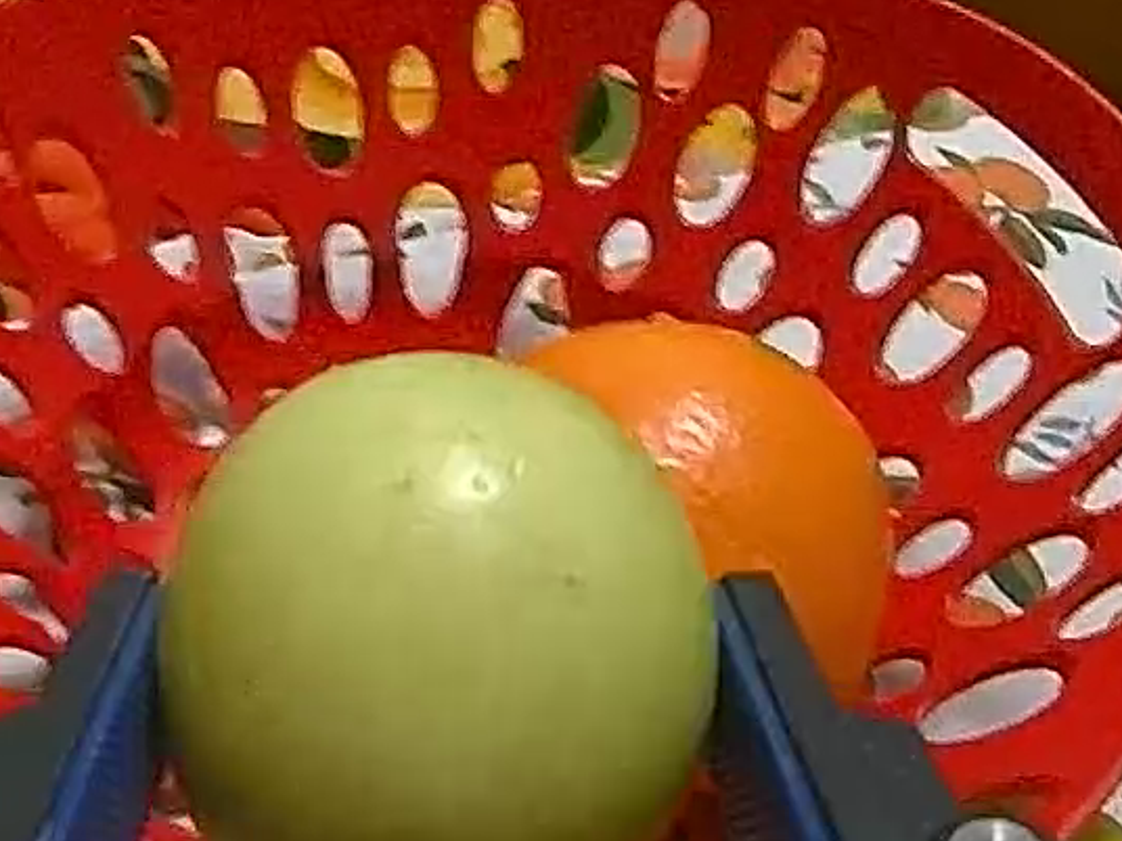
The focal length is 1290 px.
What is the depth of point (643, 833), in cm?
9.7
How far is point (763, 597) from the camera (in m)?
0.11
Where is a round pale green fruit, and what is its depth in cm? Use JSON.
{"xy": [436, 595], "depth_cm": 9.2}
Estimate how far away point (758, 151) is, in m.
0.28
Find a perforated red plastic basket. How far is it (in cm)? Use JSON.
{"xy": [88, 216], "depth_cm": 27.1}
